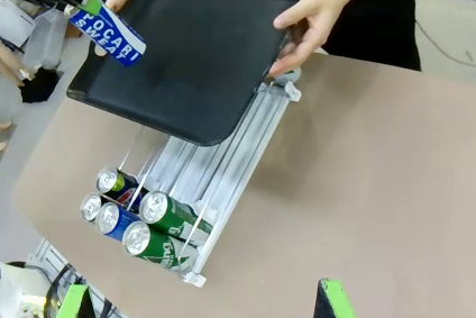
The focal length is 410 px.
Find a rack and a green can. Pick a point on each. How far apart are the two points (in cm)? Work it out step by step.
Rack: pixel (204, 176), depth ~ 74.0 cm
Green can: pixel (147, 244), depth ~ 56.8 cm
Offset in the image plane ~ 11.9 cm
Depth offset = 74.0 - 56.8 = 17.2 cm
Distance = sqrt(offset in the image plane**2 + depth offset**2) = sqrt(11.9**2 + 17.2**2) = 20.9 cm
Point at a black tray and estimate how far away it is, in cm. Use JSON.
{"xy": [209, 34], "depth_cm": 62.5}
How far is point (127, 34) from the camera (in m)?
0.570
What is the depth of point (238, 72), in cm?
55.5
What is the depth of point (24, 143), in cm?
286.3
